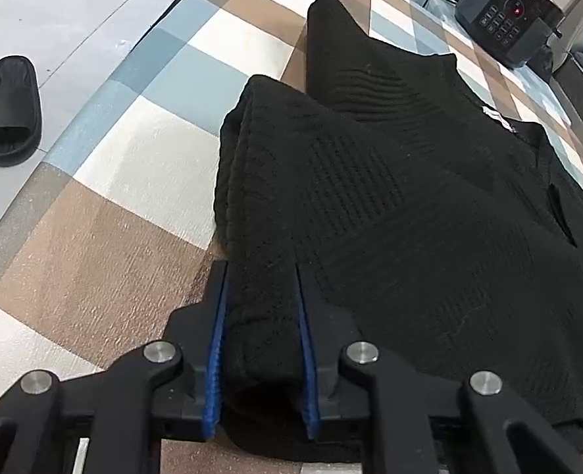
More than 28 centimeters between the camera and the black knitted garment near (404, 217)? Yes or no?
no

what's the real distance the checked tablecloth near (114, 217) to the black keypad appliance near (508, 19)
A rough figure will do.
124 centimeters

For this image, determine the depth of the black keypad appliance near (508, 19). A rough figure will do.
96 centimeters

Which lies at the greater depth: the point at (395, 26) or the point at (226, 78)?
the point at (395, 26)

